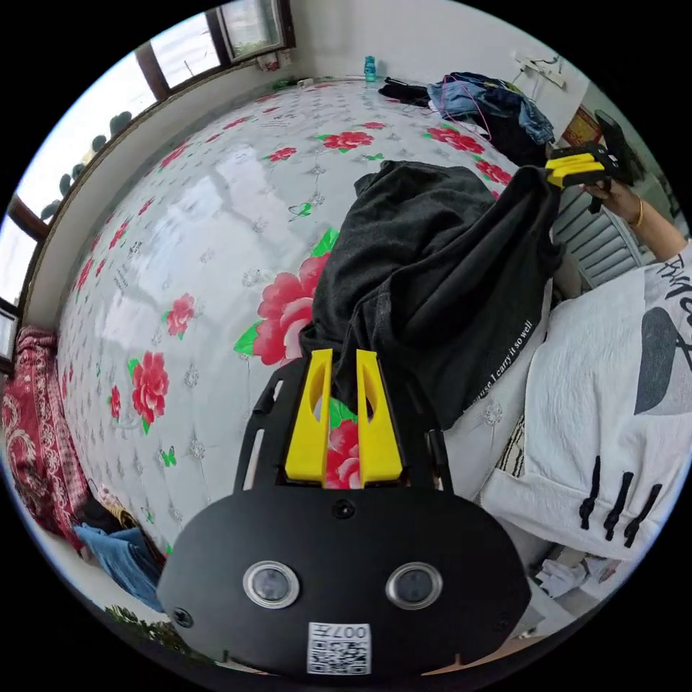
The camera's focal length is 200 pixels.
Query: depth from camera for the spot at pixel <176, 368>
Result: Maybe 27 cm.
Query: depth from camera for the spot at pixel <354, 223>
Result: Maybe 25 cm.
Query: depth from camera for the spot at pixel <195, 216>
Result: Maybe 34 cm.
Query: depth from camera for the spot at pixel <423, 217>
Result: Maybe 24 cm.
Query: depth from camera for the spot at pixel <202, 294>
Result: Maybe 29 cm.
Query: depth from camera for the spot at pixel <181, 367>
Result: Maybe 27 cm.
